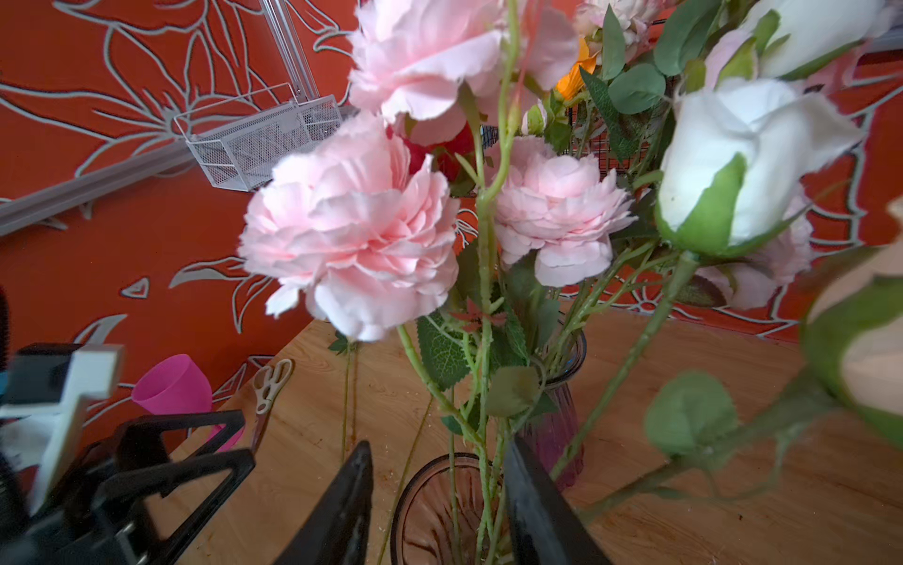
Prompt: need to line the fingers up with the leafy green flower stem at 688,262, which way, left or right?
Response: Right, I think.

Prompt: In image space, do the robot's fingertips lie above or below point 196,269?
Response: In the 2D image, the robot's fingertips are below point 196,269.

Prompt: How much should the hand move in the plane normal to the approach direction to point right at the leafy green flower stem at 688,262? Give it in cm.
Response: The sideways and vertical offset from the gripper's axis to the leafy green flower stem at 688,262 is 10.0 cm to the right and 3.5 cm up.

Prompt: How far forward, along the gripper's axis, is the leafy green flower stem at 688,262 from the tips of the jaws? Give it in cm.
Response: The leafy green flower stem at 688,262 is 5.7 cm ahead.

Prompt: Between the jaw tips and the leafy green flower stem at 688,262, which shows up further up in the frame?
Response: In the frame, the leafy green flower stem at 688,262 appears further up.

